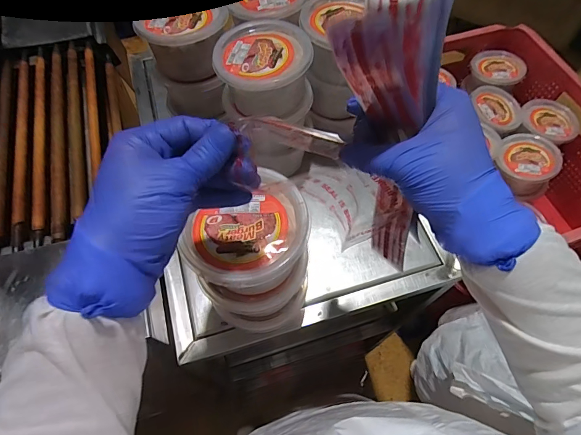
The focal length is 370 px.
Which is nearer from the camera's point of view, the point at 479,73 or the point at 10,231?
the point at 10,231

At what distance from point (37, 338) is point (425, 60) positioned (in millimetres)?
259

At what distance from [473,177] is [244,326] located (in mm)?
311

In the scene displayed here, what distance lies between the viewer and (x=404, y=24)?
217 mm

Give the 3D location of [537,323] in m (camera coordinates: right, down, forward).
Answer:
(0.155, 0.066, 0.235)

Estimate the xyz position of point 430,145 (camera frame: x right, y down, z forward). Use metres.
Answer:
(0.086, -0.044, 0.229)

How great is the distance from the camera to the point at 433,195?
229mm

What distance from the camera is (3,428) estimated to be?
190 mm

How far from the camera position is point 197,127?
23.9 centimetres

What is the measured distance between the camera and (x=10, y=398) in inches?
7.53

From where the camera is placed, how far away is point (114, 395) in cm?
21.1

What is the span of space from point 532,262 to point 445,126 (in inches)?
3.82

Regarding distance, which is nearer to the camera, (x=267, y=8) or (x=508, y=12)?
(x=267, y=8)

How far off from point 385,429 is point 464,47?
3.264 ft

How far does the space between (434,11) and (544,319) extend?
0.640ft

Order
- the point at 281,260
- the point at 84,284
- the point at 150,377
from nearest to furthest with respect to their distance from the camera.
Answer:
the point at 84,284 < the point at 281,260 < the point at 150,377

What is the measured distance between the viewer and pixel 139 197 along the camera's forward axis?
20.2 centimetres

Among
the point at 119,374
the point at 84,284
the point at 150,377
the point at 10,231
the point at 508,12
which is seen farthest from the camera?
the point at 508,12

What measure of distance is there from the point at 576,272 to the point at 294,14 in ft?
1.496

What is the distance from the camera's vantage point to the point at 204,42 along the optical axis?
48.4 cm

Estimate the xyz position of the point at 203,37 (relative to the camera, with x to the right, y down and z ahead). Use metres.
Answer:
(-0.112, -0.231, 0.481)

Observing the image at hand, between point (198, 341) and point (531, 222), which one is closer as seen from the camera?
point (531, 222)

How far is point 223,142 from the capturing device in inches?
9.15
